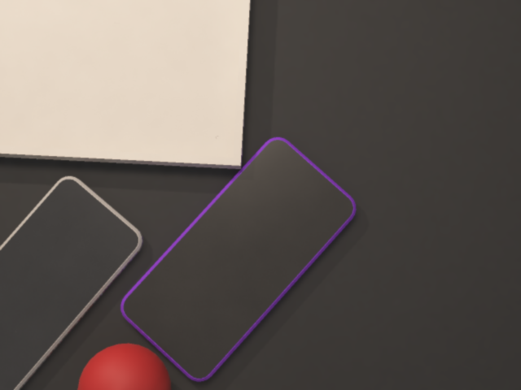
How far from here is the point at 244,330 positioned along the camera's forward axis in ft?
1.639

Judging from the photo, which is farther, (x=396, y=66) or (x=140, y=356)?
(x=396, y=66)

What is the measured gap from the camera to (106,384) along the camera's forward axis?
1.476ft

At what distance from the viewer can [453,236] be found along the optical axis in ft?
1.687

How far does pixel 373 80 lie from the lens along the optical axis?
1.727 ft

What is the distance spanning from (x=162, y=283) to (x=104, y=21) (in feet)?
0.603

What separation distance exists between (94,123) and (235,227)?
0.120 metres

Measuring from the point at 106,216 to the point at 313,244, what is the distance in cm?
13.8

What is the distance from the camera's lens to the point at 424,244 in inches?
20.22

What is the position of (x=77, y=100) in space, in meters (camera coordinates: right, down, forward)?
(-0.124, -0.064, 0.523)

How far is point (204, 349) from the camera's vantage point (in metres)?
0.498

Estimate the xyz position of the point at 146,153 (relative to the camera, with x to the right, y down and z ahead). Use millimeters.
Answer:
(-75, -27, 506)

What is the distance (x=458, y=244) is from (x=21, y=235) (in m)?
0.289

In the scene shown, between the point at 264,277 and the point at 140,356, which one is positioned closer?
the point at 140,356

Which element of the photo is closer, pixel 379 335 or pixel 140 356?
pixel 140 356

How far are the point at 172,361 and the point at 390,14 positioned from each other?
0.910ft

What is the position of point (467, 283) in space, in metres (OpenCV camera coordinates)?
(0.137, 0.059, 0.510)

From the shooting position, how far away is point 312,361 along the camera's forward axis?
1.657ft

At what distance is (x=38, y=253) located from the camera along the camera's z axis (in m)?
0.506

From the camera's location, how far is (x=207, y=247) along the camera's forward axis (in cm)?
50.6

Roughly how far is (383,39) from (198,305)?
0.220m
